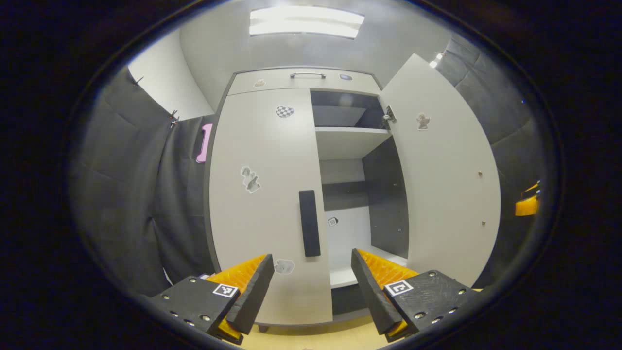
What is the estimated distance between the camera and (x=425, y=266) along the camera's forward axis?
259 millimetres

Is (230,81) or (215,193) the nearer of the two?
(215,193)

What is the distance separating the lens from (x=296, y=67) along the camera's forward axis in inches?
17.24

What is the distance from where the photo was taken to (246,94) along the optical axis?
1.264 feet

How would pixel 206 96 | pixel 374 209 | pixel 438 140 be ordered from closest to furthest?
1. pixel 438 140
2. pixel 374 209
3. pixel 206 96

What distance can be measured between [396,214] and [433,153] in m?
0.259

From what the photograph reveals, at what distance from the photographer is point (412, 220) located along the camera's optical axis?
0.352 m

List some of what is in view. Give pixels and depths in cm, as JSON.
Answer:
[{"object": "cabinet", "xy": [272, 77], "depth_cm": 41.4}]

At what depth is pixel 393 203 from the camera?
0.455 meters

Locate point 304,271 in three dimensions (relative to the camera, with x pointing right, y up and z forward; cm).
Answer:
(-1.2, -23.9, 28.7)

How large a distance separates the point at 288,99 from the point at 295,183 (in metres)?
0.273

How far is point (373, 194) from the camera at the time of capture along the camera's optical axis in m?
0.582

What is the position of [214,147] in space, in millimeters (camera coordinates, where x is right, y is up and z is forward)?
(-245, 86, 334)

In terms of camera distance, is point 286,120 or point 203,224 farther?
point 203,224

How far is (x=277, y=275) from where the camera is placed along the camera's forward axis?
0.917ft

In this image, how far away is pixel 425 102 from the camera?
0.815ft

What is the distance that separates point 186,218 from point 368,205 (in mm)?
1045

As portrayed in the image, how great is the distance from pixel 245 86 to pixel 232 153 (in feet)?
0.925
